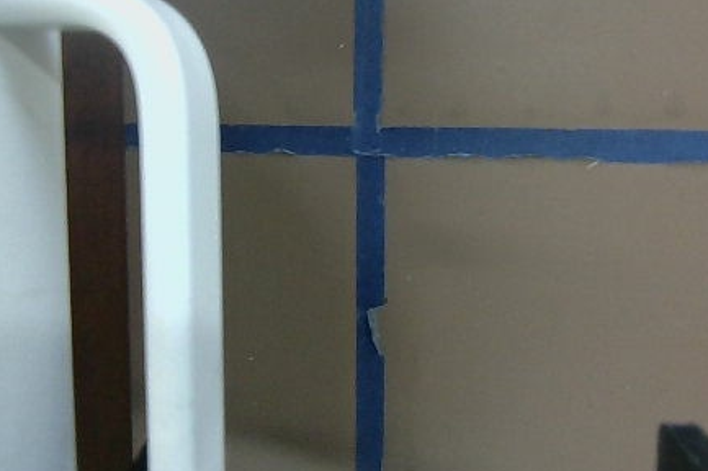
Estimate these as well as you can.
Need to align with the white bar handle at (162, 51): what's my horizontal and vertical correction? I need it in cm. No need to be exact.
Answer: Roughly 4 centimeters left and 8 centimeters up.
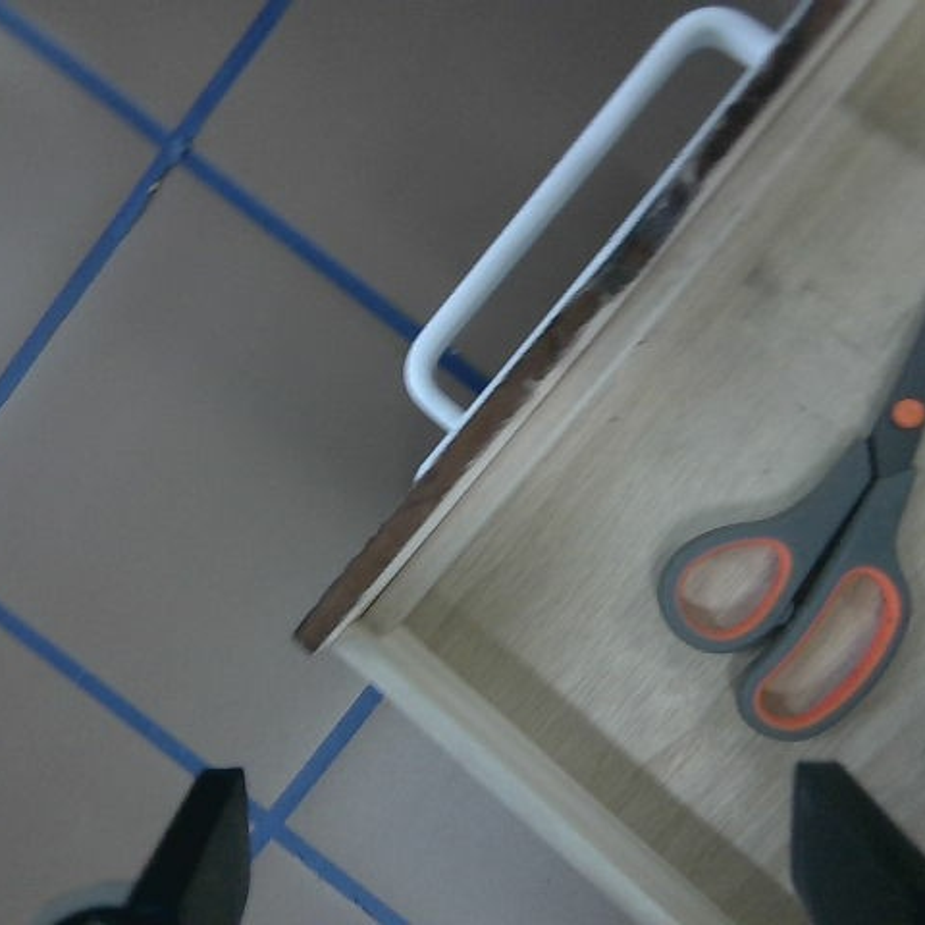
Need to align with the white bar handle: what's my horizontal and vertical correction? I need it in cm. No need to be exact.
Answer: Roughly 5 centimeters right and 17 centimeters up.
